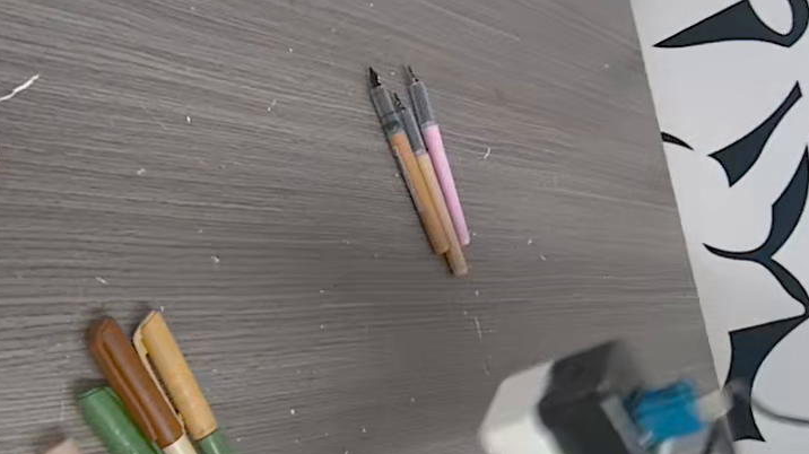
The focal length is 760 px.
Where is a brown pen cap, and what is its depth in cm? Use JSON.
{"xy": [111, 345], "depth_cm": 32.4}
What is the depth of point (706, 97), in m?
0.857
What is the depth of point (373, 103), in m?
0.502
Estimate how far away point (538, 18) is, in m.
0.692
